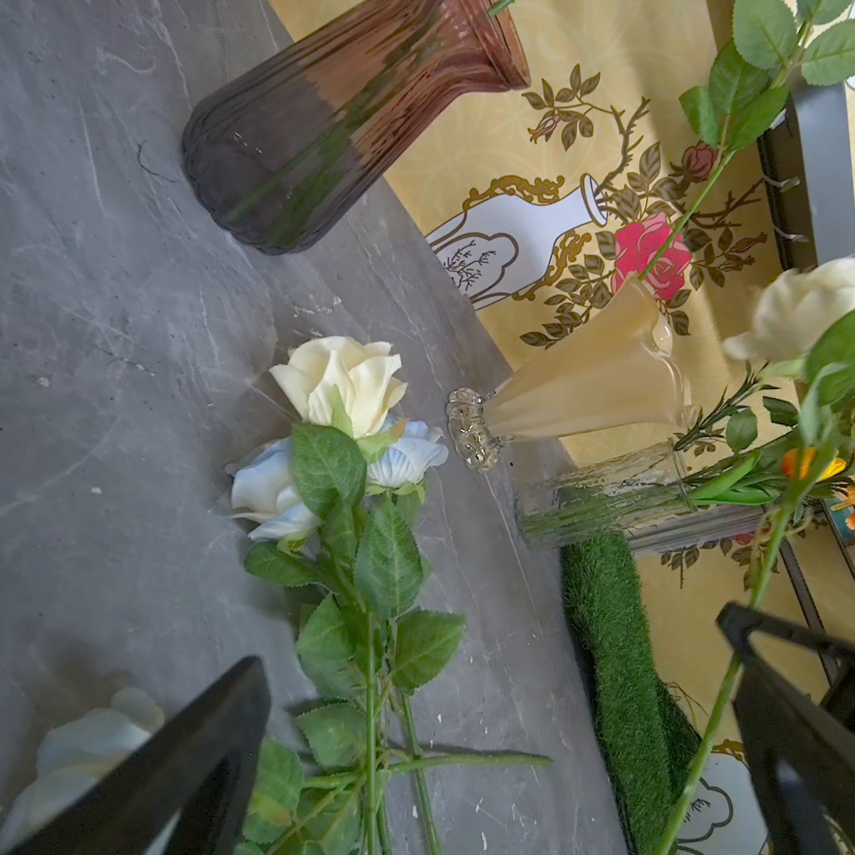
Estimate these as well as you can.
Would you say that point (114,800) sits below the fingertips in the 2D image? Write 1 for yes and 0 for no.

1.

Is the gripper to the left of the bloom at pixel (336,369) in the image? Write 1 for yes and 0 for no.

0

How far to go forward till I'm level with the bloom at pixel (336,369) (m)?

The forward distance from the fingertips along the gripper's pointing direction to the bloom at pixel (336,369) is 0.195 m.

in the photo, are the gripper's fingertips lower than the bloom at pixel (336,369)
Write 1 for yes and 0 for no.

1.

